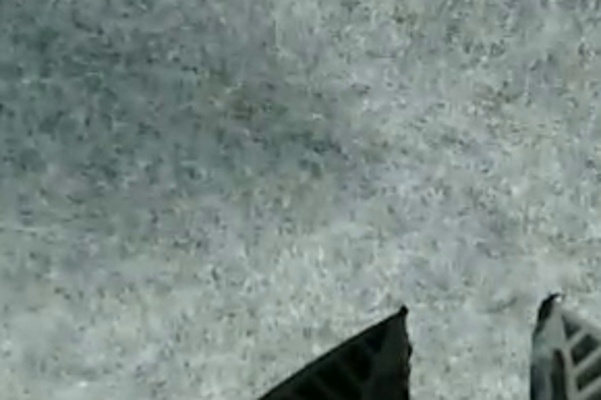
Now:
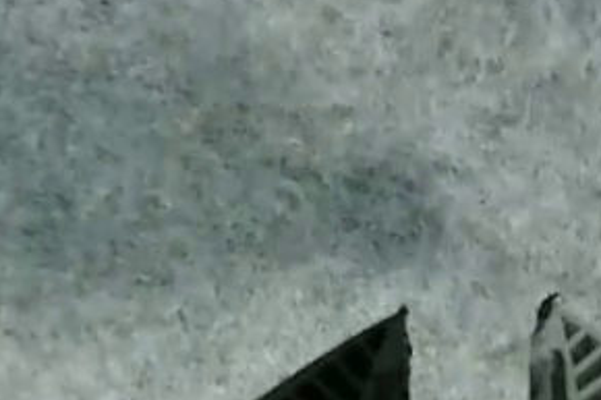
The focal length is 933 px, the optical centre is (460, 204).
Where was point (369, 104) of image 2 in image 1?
[385, 84]
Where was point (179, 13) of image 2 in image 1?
[213, 2]
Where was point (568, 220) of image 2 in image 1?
[563, 187]
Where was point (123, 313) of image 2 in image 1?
[162, 273]
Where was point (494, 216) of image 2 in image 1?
[496, 184]
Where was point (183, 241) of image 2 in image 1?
[216, 207]
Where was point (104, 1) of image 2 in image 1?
out of view
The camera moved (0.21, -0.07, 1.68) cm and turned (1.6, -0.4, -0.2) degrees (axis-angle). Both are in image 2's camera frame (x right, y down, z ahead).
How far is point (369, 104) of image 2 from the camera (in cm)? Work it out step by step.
Same point in image 1: (385, 84)
Lens distortion: small
Corrected for the turn = (385, 84) rotated by (-1.6, 0.4, 0.2) degrees = (392, 110)
Parallax in x = 392 - 369 = 23 px
Pixels from centre = 392 - 460 = -68 px
Depth = (focal length × move right - pixels from centre × move ahead) / parallax = (933 × 0.21 - (-68) × 1.68) / 23 = (195.93 - (-114.24)) / 23 = 310.17 / 23 = 13.5 cm
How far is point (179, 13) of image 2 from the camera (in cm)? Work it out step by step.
Same point in image 1: (213, 2)
Lens distortion: small
Corrected for the turn = (213, 2) rotated by (-1.6, 0.4, 0.2) degrees = (222, 29)
Parallax in x = 222 - 179 = 43 px
Pixels from centre = 222 - 460 = -238 px
Depth = (focal length × move right - pixels from centre × move ahead) / parallax = (933 × 0.21 - (-238) × 1.68) / 43 = (195.93 - (-399.84)) / 43 = 595.77 / 43 = 13.9 cm
